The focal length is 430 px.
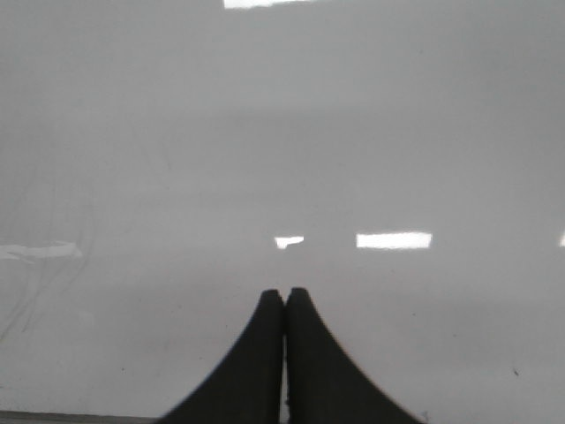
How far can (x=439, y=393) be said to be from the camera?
181 millimetres

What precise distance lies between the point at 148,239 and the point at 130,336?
44mm

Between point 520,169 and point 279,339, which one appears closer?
point 279,339

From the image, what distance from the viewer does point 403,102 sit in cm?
18.0

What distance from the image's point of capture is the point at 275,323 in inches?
3.65

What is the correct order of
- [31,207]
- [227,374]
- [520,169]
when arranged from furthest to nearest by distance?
1. [31,207]
2. [520,169]
3. [227,374]

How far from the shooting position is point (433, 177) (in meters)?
0.180

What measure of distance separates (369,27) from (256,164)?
74 millimetres

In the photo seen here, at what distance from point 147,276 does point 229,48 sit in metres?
0.106

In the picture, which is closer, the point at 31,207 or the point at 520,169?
the point at 520,169

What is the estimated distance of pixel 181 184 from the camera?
0.625 feet

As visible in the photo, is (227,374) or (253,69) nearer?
(227,374)

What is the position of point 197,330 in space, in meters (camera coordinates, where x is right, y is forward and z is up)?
(-0.039, 0.191, -0.056)

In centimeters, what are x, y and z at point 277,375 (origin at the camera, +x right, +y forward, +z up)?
(-0.1, 7.5, -3.0)

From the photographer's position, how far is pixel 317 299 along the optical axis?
0.185 meters

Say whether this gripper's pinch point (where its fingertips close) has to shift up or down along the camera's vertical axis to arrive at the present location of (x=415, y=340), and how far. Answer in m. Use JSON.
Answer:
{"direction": "down", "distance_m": 0.026}

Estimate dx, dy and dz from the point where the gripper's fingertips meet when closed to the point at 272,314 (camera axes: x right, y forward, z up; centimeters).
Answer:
(-0.4, -2.0, 0.7)

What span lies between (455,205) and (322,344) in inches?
4.57

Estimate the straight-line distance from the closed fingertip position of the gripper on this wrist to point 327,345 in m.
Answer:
0.034

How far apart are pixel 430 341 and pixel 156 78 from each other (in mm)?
163

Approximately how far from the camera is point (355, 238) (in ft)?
0.601

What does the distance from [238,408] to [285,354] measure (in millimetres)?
23

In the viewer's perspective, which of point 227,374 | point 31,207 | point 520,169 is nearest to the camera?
point 227,374

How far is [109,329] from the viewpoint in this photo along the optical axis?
0.194m

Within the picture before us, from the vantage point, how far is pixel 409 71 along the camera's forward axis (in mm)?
180

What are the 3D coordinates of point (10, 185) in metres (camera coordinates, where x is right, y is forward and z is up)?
(-0.125, 0.198, 0.008)

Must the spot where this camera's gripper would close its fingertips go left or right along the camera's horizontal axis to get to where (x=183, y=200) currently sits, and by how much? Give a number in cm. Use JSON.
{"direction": "left", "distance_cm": 4.6}
